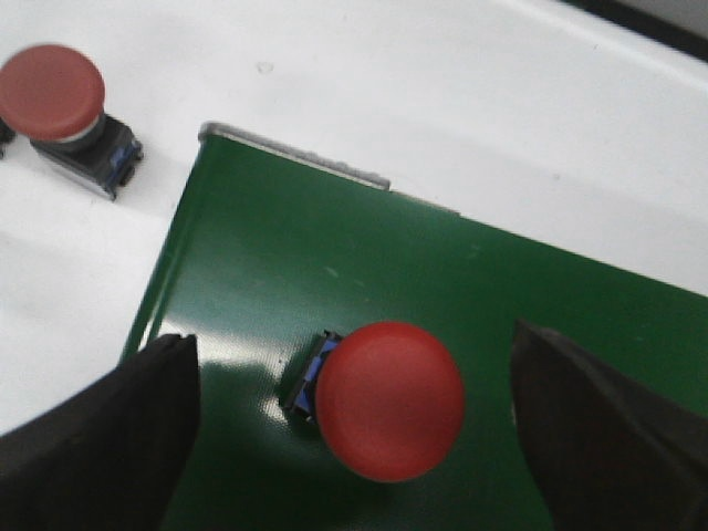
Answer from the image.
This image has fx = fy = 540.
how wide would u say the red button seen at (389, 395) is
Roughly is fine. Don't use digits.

Four centimetres

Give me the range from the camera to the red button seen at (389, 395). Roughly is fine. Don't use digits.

Fourteen centimetres

